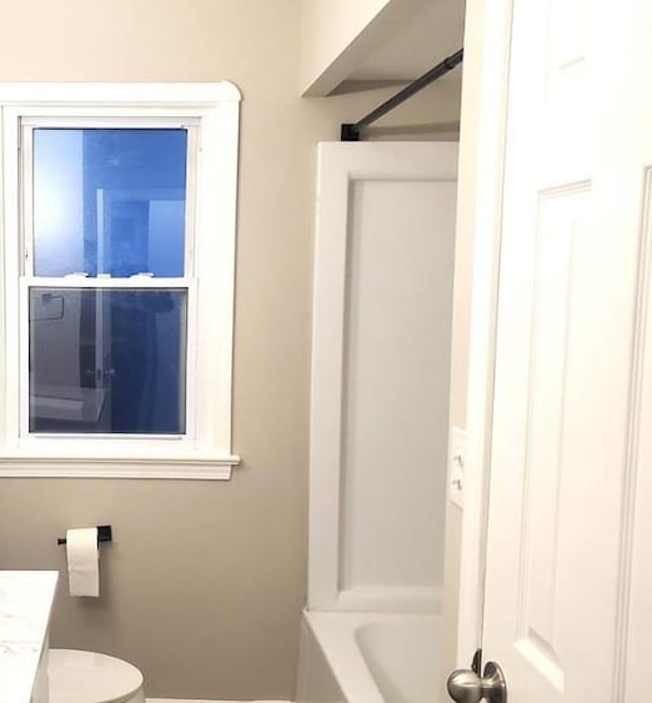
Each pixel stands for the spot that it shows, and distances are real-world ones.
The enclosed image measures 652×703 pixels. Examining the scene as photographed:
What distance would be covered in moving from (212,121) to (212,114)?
1.0 inches

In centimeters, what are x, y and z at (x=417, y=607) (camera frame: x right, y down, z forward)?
(32, 89, 288)

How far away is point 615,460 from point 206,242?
2.12 m

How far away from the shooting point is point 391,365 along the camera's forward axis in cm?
285

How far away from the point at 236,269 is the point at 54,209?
680 mm

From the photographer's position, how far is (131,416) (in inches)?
117

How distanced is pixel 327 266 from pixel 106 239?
2.60ft

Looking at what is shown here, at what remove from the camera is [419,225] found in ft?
9.20

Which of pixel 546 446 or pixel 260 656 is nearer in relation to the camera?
pixel 546 446

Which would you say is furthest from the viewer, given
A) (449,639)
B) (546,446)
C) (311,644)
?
(311,644)

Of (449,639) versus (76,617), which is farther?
(76,617)

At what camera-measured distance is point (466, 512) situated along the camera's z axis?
1.32m

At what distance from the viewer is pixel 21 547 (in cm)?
284

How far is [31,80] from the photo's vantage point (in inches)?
108

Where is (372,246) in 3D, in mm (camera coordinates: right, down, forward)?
(157, -352, 2798)

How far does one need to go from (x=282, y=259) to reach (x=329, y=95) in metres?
0.56

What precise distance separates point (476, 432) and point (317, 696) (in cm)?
159

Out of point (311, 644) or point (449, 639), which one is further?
point (311, 644)

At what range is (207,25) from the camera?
274 centimetres

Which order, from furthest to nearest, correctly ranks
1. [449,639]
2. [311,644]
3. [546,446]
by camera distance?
[311,644]
[449,639]
[546,446]

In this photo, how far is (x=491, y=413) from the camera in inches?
49.6

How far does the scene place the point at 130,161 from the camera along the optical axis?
2881 mm

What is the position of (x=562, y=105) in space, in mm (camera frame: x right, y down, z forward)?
(296, -308, 1052)
